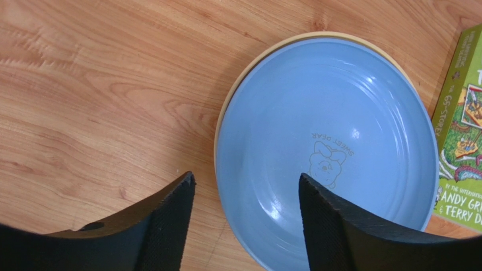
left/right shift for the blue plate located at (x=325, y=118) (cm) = right by 7
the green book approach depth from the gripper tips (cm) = 10
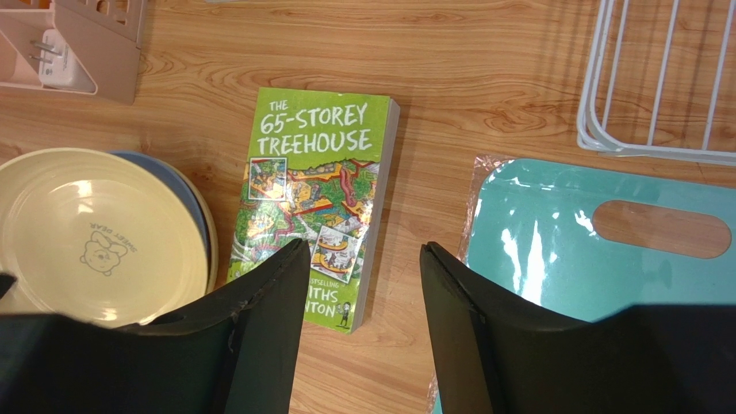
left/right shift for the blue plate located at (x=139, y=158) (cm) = left by 21
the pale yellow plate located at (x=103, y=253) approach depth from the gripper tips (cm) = 11
